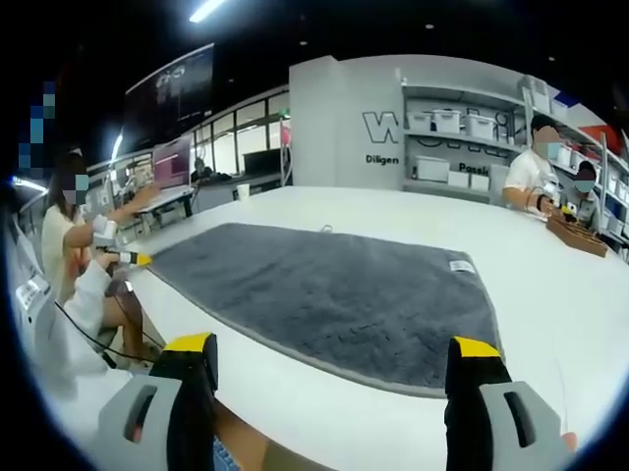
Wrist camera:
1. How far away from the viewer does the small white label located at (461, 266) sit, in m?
Somewhere near 0.337 m.
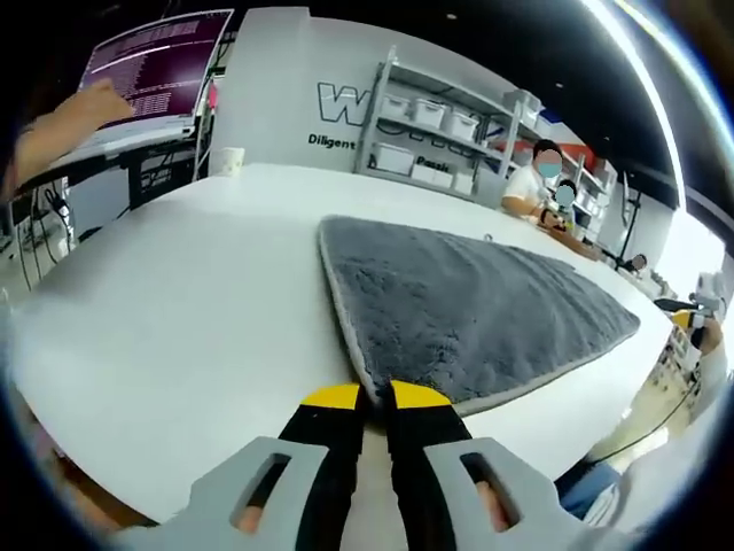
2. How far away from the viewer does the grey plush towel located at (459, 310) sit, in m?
Somewhere near 0.209 m.
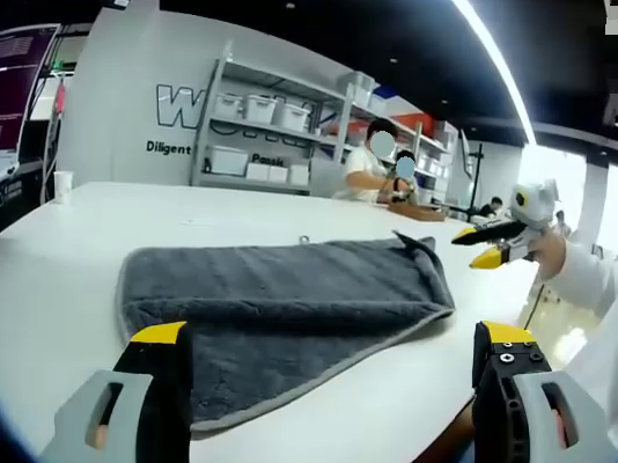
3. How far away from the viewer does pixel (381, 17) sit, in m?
Somewhere near 1.888 m.
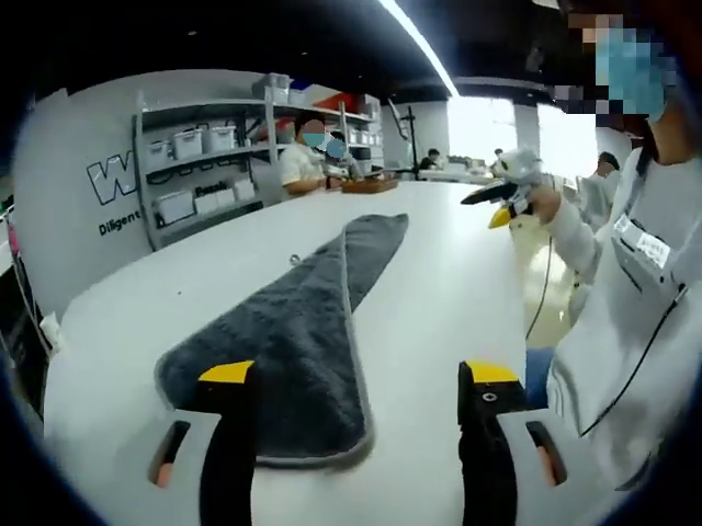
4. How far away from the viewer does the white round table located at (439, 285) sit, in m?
Somewhere near 0.367 m.
